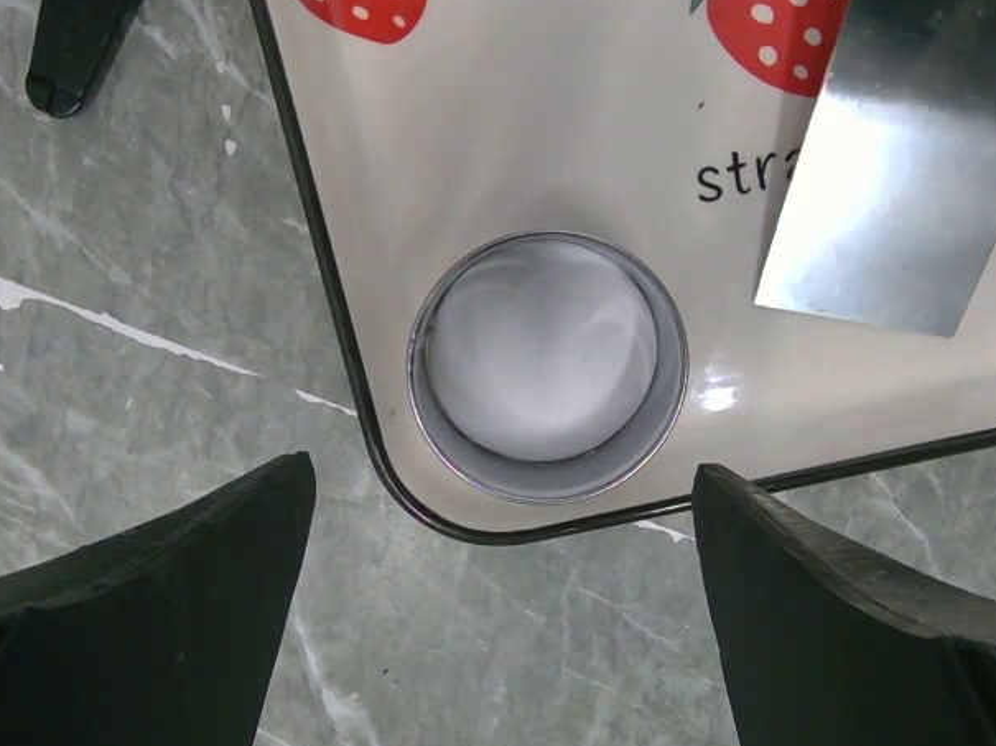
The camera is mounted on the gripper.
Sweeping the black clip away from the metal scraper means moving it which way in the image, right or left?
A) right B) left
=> B) left
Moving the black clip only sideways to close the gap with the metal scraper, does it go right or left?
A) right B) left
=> A) right
